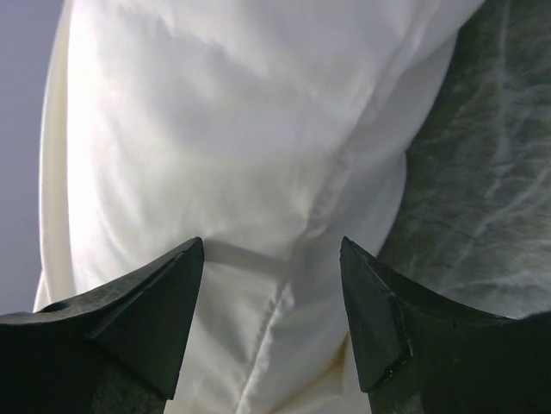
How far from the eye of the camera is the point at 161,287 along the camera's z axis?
0.10 m

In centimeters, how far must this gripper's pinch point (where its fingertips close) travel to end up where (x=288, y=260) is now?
1.2

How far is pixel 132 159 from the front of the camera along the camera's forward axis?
0.16 meters

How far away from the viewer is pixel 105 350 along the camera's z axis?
2.74 inches

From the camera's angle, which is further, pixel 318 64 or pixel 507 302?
pixel 507 302

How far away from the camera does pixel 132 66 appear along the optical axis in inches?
6.22

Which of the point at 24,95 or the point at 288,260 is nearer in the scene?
the point at 288,260

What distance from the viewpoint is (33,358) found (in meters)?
0.05

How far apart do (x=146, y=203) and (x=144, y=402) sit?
9.2 cm

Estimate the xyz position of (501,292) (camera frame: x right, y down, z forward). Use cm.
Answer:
(11.8, 4.7, 18.0)

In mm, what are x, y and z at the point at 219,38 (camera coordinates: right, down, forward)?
(-26, -69, 139)

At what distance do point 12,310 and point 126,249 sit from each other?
633 mm

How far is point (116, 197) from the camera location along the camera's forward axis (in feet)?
0.55

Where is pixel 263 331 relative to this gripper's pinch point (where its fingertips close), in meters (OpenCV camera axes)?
(-0.004, 0.038, 0.004)

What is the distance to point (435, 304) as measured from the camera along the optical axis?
0.08 m

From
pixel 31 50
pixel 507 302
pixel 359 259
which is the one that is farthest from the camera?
pixel 31 50

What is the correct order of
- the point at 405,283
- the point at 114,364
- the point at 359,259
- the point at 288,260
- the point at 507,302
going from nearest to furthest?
1. the point at 114,364
2. the point at 405,283
3. the point at 359,259
4. the point at 288,260
5. the point at 507,302

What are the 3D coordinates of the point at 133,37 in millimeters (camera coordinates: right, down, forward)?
(-70, -79, 158)

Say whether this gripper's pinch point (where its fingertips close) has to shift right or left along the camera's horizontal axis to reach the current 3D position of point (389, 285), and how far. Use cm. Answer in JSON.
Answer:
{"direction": "right", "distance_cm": 3.5}

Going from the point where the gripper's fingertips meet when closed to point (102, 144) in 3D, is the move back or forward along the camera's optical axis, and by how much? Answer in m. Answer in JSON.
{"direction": "forward", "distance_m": 0.022}

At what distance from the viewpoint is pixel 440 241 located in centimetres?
21.3

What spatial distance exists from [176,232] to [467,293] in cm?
16.7

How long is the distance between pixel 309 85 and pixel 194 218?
0.247 ft

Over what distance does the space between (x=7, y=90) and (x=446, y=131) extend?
0.66 m

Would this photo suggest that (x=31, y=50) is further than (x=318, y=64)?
Yes

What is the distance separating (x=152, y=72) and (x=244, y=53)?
47 mm

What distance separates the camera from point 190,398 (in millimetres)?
175
